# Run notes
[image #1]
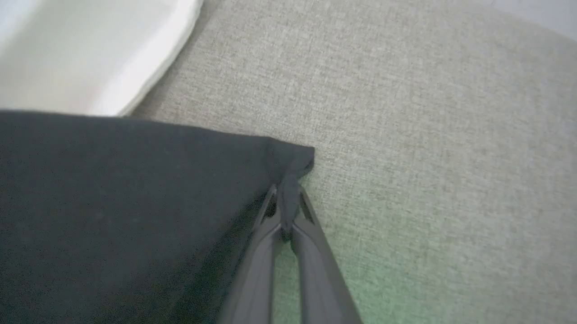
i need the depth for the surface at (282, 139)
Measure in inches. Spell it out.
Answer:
Four inches
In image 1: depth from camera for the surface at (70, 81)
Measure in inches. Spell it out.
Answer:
Four inches
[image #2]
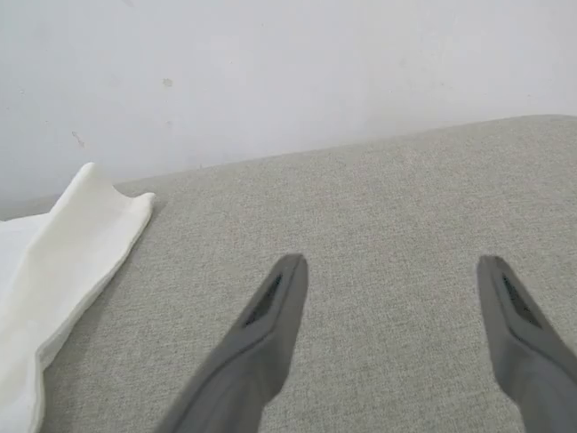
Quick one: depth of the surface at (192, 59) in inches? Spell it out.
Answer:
Twenty inches
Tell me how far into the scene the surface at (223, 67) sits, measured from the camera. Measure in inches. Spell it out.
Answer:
Twenty-one inches
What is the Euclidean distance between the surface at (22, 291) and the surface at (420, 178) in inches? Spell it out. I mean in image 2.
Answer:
Ten inches
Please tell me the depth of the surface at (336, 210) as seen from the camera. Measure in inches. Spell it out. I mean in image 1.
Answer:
Four inches
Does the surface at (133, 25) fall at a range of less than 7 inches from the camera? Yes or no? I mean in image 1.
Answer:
Yes
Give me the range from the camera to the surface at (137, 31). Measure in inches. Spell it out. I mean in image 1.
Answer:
Four inches
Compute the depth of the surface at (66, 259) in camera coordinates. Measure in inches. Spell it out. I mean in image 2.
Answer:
Twelve inches
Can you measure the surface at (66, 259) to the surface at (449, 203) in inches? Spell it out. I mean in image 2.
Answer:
Ten inches
